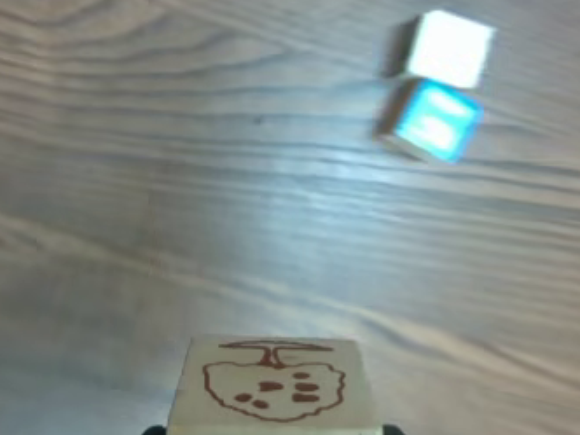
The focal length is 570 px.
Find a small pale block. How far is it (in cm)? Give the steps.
Position in the image: (453, 39)
Opposite edges: (413, 39), (484, 59)
Apparent span = √((484 - 413)² + (59 - 39)²) = 74 px
Real span ≈ 3.6 cm
Depth = focal length · real span / apparent span = 570 · 3.6 / 74 = 27.7 cm
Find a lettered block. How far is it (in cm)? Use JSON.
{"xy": [273, 428], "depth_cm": 8.2}
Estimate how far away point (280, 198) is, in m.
0.303
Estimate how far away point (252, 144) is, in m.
0.298
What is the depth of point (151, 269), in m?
0.303
